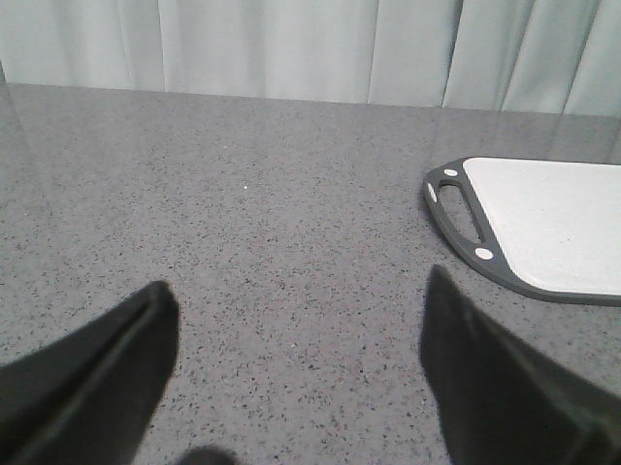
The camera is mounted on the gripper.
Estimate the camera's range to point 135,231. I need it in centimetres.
Close to 43.8 centimetres.

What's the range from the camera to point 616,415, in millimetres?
Point 616,415 sits about 67 millimetres away.

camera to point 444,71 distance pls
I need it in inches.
Maybe 28.2 inches.

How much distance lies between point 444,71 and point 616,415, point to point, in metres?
It's about 0.709 metres.

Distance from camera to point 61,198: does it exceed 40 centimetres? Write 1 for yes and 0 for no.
1

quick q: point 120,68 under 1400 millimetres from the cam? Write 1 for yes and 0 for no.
1

